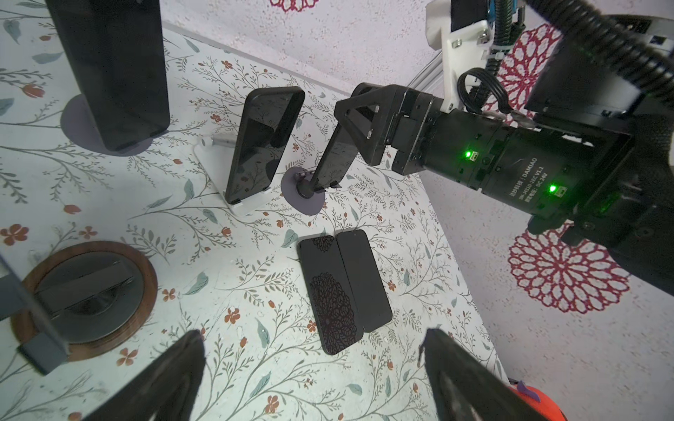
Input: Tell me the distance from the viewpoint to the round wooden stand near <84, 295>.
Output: ~17.5 centimetres.
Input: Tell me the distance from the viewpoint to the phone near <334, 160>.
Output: ~31.2 centimetres.
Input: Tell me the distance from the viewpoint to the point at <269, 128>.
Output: ~24.5 centimetres.
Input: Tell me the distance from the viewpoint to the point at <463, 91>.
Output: ~20.1 centimetres.
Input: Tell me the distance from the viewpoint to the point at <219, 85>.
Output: ~39.3 centimetres.
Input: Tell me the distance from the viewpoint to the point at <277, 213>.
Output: ~35.2 centimetres.
